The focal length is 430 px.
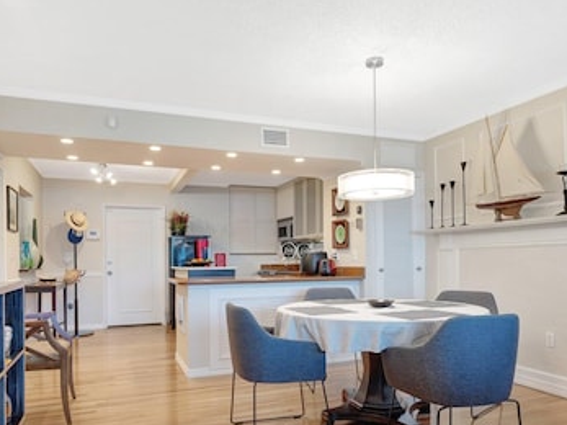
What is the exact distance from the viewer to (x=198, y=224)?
702 cm

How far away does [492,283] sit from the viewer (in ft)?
12.3

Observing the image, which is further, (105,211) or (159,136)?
(105,211)

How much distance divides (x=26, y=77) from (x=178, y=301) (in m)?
2.30

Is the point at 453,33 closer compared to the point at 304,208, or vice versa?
the point at 453,33

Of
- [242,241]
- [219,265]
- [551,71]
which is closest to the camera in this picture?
[551,71]

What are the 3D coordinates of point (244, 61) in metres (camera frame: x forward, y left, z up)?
(2.96, 0.26, 0.96)

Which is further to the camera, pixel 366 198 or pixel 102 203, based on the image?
pixel 102 203

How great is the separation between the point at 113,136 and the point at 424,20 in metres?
2.39

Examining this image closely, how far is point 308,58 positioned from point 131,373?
9.88ft

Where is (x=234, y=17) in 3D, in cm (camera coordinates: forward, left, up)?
(245, 27, 102)

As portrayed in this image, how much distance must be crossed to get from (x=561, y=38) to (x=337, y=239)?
2764 millimetres

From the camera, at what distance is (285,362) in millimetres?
2250

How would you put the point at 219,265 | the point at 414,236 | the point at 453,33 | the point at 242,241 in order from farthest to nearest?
the point at 242,241 > the point at 219,265 > the point at 414,236 > the point at 453,33

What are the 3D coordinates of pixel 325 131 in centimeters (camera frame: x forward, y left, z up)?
(429, -40, 74)

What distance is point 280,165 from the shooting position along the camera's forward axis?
4.49 metres

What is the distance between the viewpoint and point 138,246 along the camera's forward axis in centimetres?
679

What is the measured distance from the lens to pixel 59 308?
6.12 meters

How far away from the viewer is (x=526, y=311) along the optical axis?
3460mm

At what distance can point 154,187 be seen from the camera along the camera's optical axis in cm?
693

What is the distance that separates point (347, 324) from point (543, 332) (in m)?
2.10

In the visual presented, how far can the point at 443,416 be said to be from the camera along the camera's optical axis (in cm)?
278

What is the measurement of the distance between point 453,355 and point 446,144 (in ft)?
9.77
